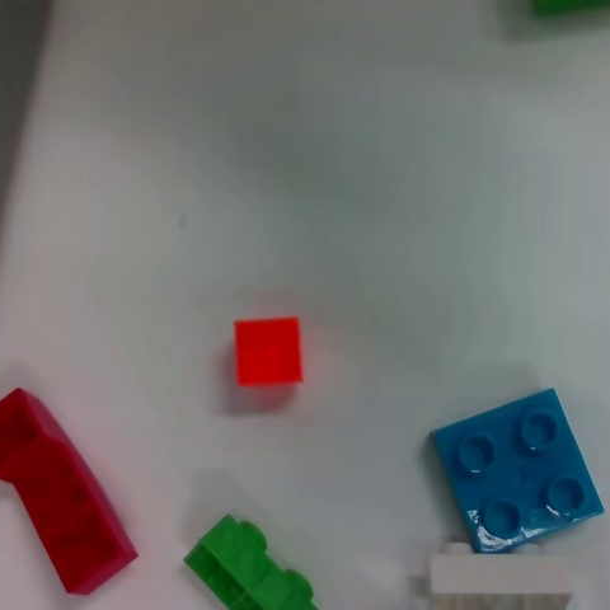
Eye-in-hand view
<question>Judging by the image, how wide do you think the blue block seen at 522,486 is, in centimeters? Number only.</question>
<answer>3.2</answer>
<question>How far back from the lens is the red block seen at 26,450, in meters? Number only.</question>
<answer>0.185</answer>
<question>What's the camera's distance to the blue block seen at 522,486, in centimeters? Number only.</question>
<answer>18.8</answer>
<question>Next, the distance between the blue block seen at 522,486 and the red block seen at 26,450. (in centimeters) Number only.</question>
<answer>11.9</answer>
